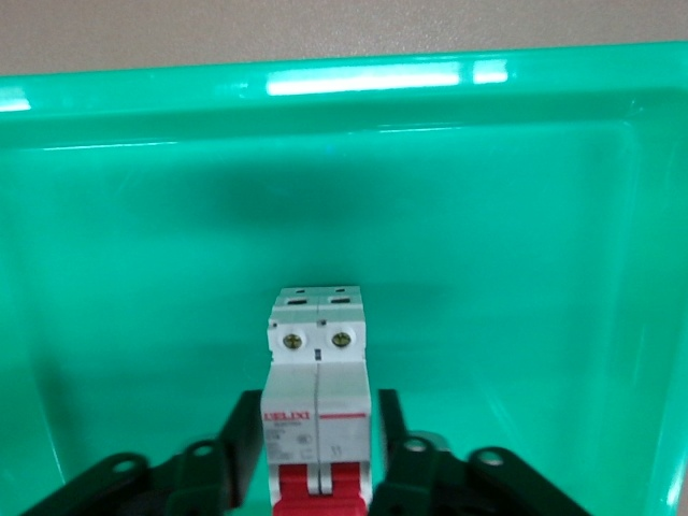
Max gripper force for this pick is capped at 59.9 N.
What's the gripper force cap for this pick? The gripper force is capped at 59.9 N.
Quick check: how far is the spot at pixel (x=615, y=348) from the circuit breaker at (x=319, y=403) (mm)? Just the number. 149
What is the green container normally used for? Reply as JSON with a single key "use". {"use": "holding or carrying parts and small items"}
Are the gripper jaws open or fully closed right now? partly open, around the device
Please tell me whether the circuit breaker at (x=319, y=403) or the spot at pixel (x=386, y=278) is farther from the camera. spot at pixel (x=386, y=278)
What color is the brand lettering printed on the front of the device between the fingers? red
